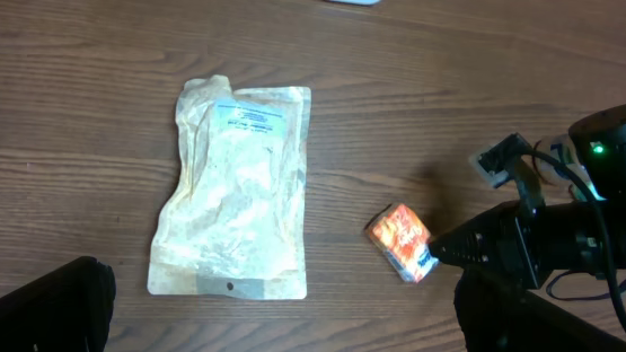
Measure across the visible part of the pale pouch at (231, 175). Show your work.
Physical span ≈ 20.1 cm
Opposite edges: (226, 295), (236, 92)
Span in pixels = sqrt((236 - 226)^2 + (295 - 92)^2) = 203 px
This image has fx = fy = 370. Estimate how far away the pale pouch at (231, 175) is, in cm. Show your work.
Depth = focal length * physical span / span in pixels = 370 * 20.1 / 203 = 36.6 cm
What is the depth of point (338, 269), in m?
0.405
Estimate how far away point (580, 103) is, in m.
0.548
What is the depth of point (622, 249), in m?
0.280
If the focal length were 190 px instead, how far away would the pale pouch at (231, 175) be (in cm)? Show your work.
Depth = focal length * physical span / span in pixels = 190 * 20.1 / 203 = 18.8 cm
